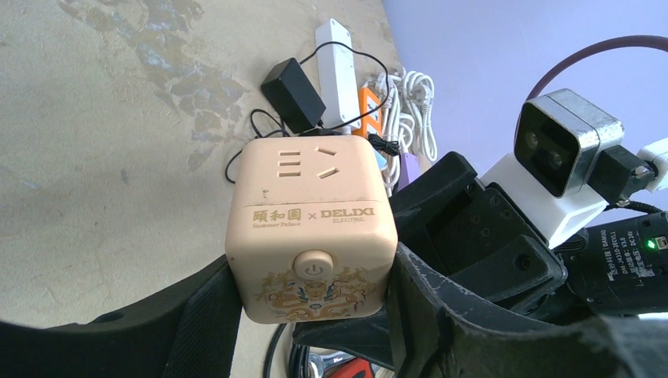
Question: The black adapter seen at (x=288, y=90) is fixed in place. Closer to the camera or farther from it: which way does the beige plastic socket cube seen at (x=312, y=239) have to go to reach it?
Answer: farther

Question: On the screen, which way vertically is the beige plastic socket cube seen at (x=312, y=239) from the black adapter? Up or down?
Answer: down

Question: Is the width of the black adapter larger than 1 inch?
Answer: Yes.

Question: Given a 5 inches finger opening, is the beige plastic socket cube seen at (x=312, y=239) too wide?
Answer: No.

